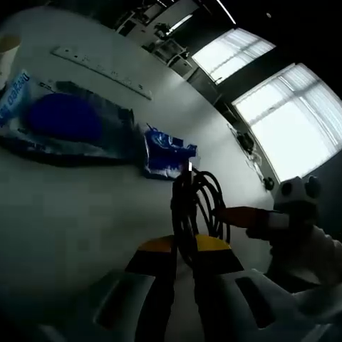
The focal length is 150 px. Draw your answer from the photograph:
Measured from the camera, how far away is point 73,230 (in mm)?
110

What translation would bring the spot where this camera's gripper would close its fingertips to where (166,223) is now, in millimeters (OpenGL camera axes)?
(-16, -23, -75)

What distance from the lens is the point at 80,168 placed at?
0.484 feet

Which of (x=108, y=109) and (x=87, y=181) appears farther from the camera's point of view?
(x=108, y=109)

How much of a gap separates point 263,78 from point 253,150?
180.0cm

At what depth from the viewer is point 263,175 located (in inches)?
74.37

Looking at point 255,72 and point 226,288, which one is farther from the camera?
point 255,72

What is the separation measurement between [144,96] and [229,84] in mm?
2896

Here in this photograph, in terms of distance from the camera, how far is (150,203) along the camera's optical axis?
0.200m

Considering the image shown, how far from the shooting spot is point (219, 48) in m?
2.849

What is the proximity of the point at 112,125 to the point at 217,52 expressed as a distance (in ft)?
13.860

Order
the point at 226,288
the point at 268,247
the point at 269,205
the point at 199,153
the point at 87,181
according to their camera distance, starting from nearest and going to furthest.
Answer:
the point at 226,288 → the point at 87,181 → the point at 199,153 → the point at 268,247 → the point at 269,205

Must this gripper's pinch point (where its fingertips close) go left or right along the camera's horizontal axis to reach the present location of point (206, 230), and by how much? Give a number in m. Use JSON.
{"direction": "right", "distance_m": 0.053}

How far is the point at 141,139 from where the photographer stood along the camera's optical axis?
0.217m

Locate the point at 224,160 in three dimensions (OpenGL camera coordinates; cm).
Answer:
(21.2, 4.1, -56.9)

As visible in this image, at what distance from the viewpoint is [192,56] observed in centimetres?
346.4

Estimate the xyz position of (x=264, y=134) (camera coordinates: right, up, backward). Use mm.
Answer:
(1450, 565, -1973)

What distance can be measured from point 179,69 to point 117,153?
331.3 cm

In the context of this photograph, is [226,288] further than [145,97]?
No

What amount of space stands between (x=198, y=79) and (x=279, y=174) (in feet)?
5.503

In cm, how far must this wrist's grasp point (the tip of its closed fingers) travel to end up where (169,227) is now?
8.0

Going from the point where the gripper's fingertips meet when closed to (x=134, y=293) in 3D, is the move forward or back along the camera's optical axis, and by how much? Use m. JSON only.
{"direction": "back", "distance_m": 0.077}

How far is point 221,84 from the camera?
2614mm

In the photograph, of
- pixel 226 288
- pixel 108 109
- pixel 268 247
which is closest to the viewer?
pixel 226 288

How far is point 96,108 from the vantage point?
0.189 metres

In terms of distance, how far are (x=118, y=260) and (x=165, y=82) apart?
0.606 metres

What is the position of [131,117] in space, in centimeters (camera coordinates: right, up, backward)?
(-6.4, 8.4, -22.5)
